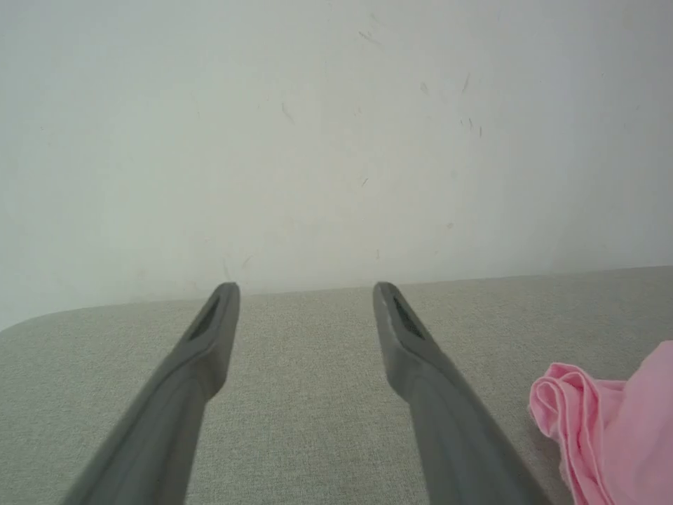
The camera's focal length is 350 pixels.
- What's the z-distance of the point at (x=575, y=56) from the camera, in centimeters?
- 51.2cm
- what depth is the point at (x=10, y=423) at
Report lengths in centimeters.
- 26.1cm
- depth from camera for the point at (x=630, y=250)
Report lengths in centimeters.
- 68.4cm
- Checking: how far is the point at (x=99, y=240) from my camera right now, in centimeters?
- 53.7cm
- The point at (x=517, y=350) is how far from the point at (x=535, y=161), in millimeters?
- 374mm
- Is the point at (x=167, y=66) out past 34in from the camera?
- no
